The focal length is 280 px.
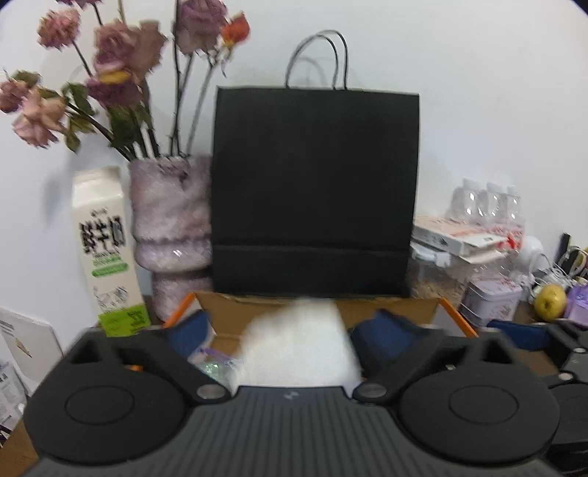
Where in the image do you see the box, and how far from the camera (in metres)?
(419, 309), 0.321 metres

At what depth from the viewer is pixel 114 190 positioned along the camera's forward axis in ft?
0.920

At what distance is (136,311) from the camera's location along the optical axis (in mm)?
325

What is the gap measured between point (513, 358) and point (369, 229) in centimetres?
26.7

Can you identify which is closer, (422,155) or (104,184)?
(104,184)

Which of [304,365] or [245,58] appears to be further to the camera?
[245,58]

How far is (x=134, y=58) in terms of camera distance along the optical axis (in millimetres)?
183

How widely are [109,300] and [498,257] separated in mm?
528

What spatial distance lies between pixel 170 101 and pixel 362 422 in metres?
0.476

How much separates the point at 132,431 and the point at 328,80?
1.485 feet

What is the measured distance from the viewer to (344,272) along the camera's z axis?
13.33 inches

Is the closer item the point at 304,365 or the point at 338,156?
the point at 304,365

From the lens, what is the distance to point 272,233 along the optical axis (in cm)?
33.2

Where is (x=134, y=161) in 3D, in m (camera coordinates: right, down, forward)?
(-0.193, -0.102, 0.285)

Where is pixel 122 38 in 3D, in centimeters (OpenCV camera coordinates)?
(-15.5, -18.9, 16.0)

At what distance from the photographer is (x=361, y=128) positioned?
0.289 meters

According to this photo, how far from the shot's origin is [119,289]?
30.3 cm

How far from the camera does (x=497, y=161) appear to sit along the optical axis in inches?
15.84
